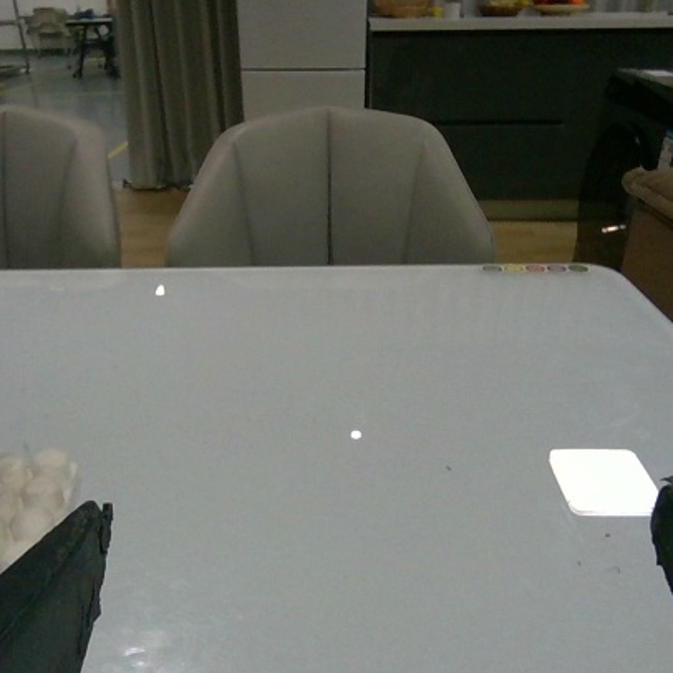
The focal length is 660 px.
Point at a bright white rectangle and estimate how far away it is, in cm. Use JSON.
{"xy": [602, 481], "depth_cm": 50.8}
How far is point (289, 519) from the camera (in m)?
0.475
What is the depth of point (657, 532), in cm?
9.9
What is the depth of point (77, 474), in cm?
51.5
